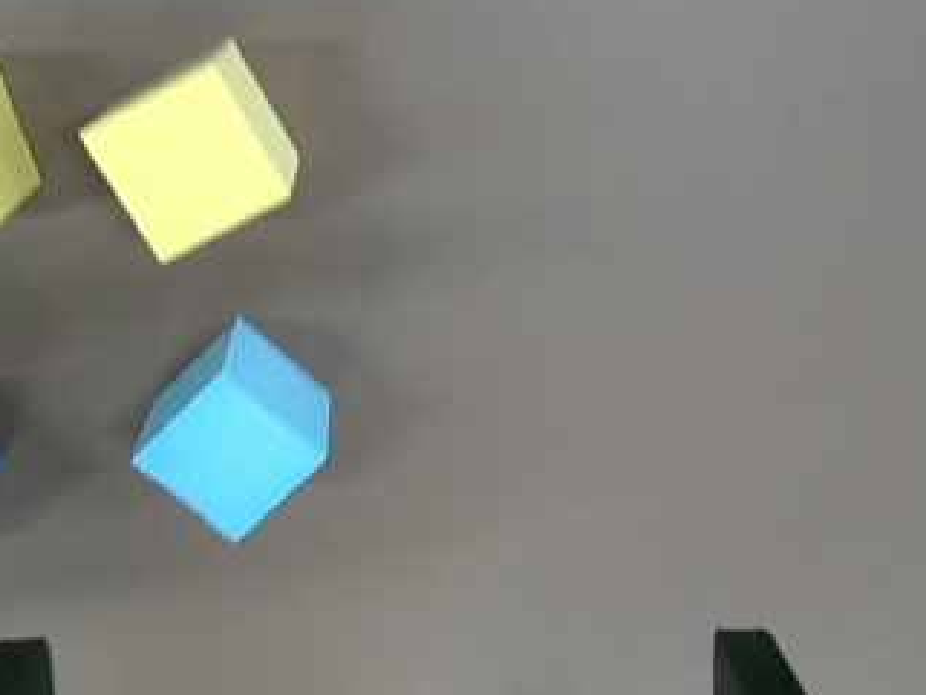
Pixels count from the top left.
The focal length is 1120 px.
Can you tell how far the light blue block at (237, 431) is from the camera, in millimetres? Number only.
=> 478
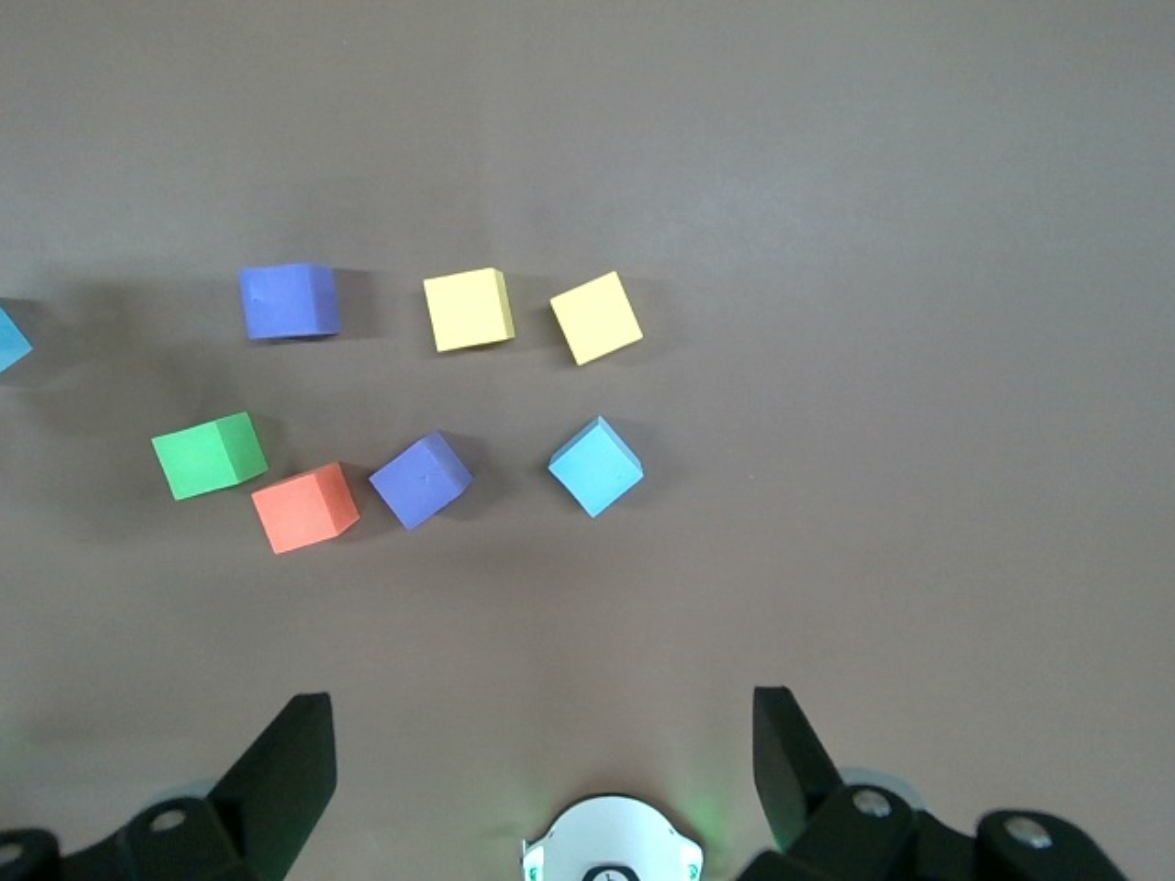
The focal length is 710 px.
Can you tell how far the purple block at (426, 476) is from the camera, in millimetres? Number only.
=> 627
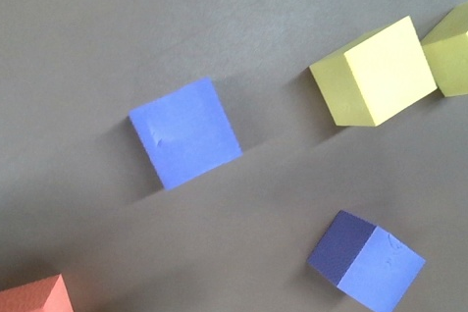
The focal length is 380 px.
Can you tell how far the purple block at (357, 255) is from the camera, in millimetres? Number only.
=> 307
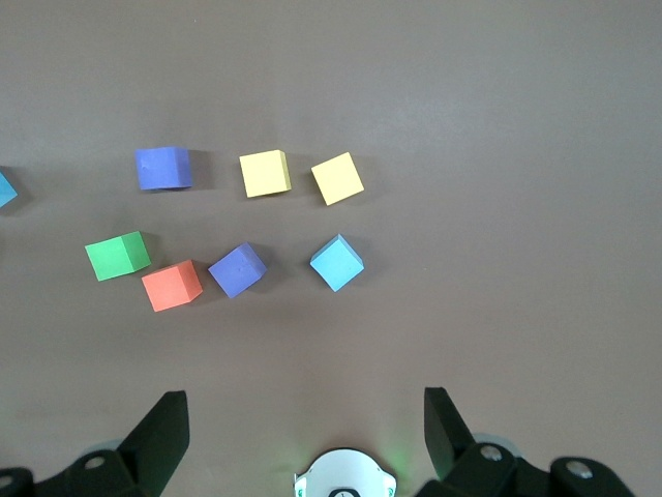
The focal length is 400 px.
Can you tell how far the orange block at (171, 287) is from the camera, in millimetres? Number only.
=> 629
